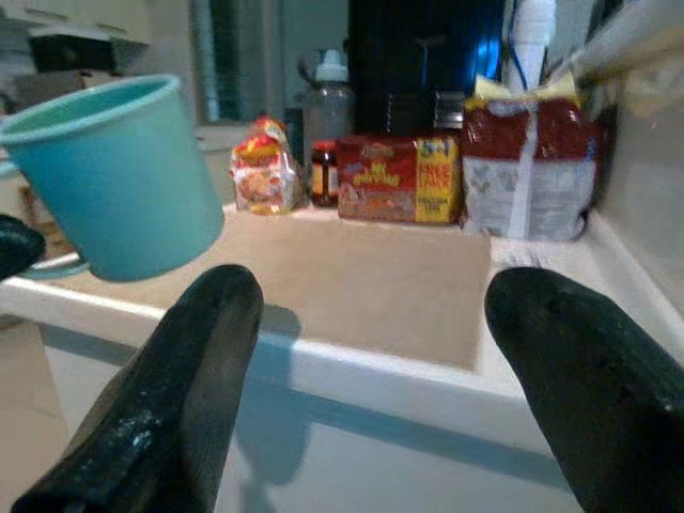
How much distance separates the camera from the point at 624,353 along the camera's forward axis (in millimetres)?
64

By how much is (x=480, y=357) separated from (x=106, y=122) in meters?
0.251

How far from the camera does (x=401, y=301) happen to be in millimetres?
369

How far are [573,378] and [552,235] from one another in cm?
51.3

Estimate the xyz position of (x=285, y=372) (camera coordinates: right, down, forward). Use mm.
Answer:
(-39, 85, 302)

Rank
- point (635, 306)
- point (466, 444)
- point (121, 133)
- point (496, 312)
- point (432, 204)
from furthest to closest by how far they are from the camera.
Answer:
point (432, 204), point (635, 306), point (466, 444), point (121, 133), point (496, 312)

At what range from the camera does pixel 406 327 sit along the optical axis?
32.6 centimetres

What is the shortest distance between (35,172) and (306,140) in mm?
622

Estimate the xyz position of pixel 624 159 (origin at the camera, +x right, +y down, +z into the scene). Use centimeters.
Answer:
(29.0, -9.3, 44.0)

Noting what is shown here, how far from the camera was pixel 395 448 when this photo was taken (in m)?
0.286

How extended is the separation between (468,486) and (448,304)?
0.139m

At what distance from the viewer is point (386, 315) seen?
0.346m

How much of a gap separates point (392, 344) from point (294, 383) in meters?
0.074

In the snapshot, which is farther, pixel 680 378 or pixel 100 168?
pixel 100 168

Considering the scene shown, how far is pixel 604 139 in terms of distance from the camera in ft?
1.631

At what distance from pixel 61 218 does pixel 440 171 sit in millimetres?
476

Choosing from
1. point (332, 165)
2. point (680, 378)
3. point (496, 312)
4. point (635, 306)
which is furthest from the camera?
point (332, 165)

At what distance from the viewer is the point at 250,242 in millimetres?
547

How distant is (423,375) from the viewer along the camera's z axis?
0.266 m

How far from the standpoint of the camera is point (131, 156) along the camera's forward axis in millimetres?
195

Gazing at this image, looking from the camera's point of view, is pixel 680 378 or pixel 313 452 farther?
pixel 313 452

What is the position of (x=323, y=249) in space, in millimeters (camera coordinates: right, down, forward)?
(-22, -2, 514)

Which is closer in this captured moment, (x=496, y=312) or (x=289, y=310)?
(x=496, y=312)
